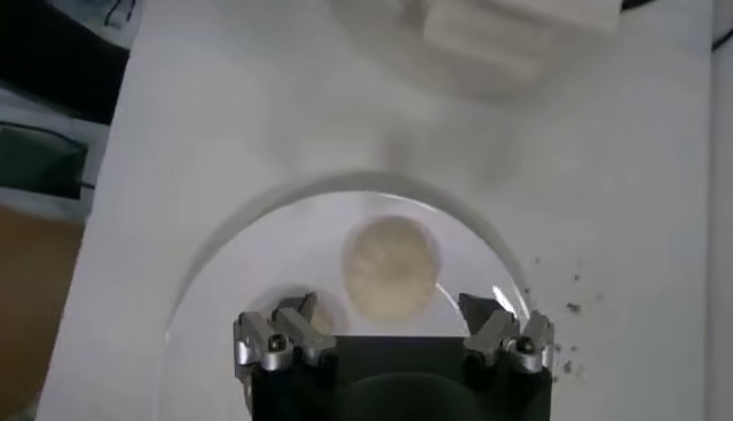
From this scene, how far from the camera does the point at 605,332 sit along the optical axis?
360mm

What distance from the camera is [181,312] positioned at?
0.950 ft

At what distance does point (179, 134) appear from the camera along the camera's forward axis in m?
0.327

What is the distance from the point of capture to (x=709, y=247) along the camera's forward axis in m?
0.383

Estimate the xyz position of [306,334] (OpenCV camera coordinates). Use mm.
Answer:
(-27, 51, 156)

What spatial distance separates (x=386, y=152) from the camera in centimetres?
34.9

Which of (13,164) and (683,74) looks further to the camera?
(13,164)

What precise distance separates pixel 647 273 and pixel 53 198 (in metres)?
1.040

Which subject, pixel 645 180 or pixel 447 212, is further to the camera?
pixel 645 180

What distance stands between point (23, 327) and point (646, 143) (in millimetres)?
1318

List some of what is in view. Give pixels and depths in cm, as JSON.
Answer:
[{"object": "plate", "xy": [252, 275], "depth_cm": 30.6}]

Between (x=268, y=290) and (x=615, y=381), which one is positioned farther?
(x=615, y=381)

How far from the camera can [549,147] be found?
0.372 m

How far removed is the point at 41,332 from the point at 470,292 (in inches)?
43.77

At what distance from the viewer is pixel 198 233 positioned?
1.049 feet

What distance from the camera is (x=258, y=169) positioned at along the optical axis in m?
0.332

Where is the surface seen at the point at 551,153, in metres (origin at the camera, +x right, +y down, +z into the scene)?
(0.180, -0.058, 0.372)

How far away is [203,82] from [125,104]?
6.8 cm
